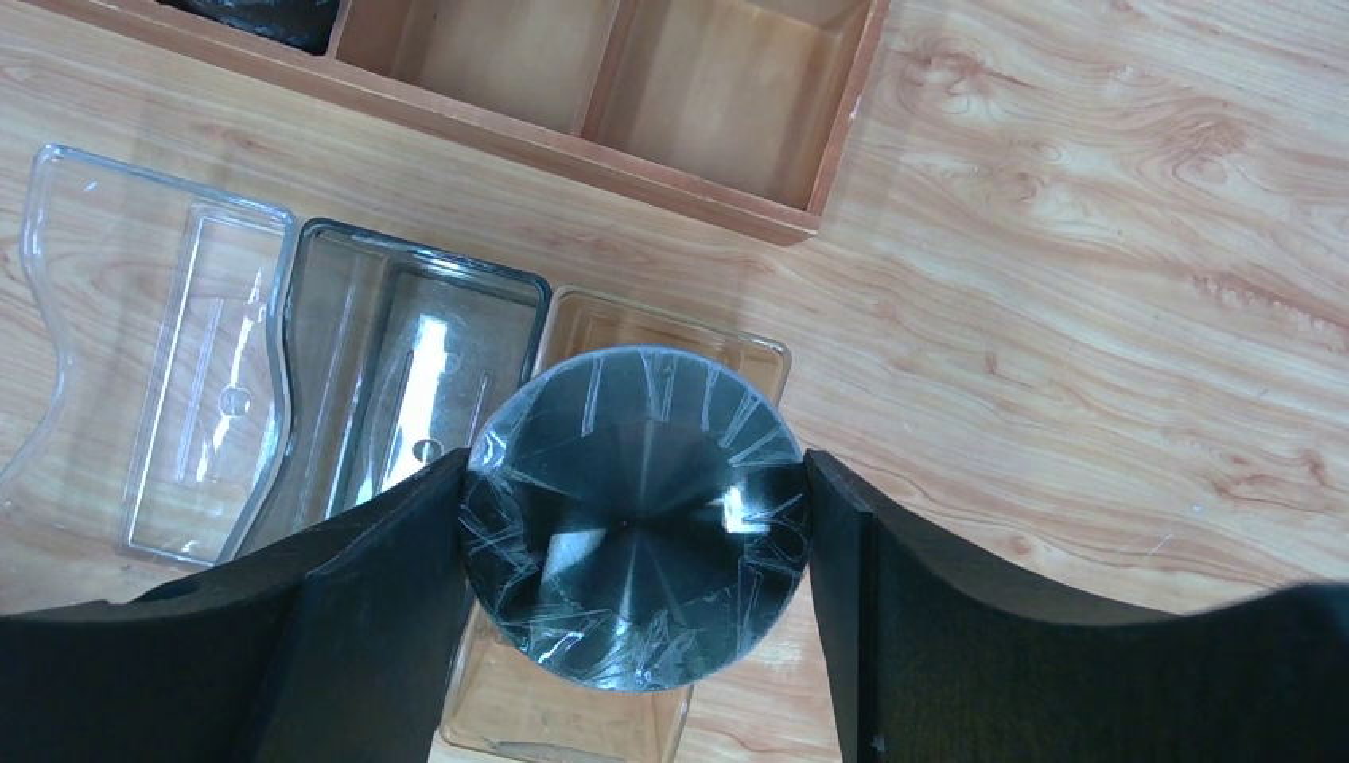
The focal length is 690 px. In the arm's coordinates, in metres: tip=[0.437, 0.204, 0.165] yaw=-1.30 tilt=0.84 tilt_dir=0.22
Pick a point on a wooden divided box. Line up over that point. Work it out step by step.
Wooden divided box: at (676, 102)
Going straight down, the gripper lands at: (640, 467)
Offset right in the picture ≈ 0.015 m
Offset up in the picture ≈ 0.126 m
Picture right, in the arm's axes = (cos(yaw), sin(yaw)) = (cos(-1.30), sin(-1.30)) = (0.267, -0.964)
Picture up, in the arm's axes = (-sin(yaw), cos(yaw)) = (0.964, 0.267)
Move = offset right · picture right + offset up · picture up = 0.015 · (0.267, -0.964) + 0.126 · (0.964, 0.267) = (0.125, 0.019) m
Goal = tip + move = (0.437, 0.204) + (0.125, 0.019) = (0.562, 0.223) m
Distance to move = √(0.125² + 0.019²) = 0.126 m
Lined up to begin with (within 0.02 m)? 0.126 ≥ 0.02, so no
